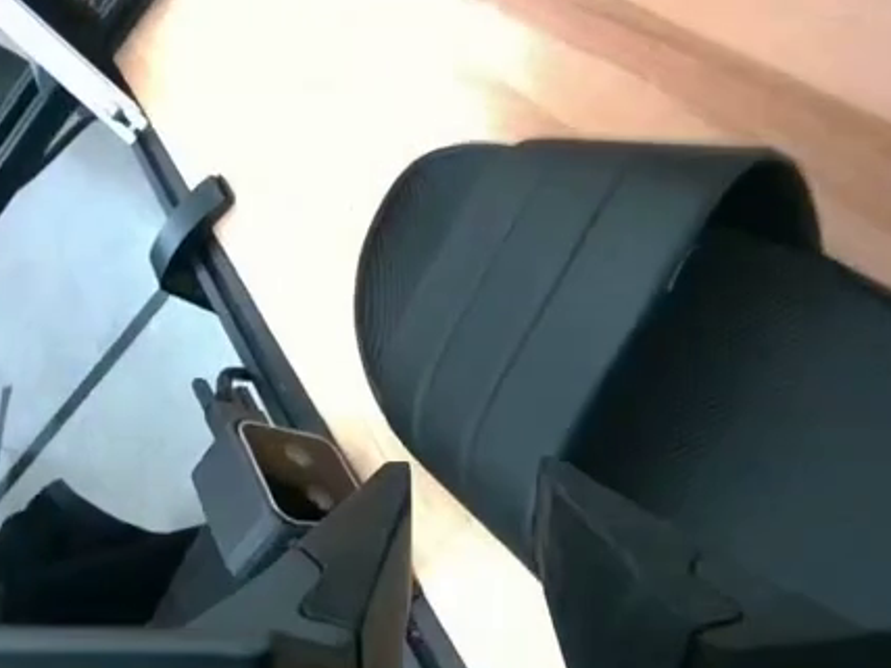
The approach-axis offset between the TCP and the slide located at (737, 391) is 0.068 meters.
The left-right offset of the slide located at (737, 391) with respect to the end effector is 0.077 meters to the right.
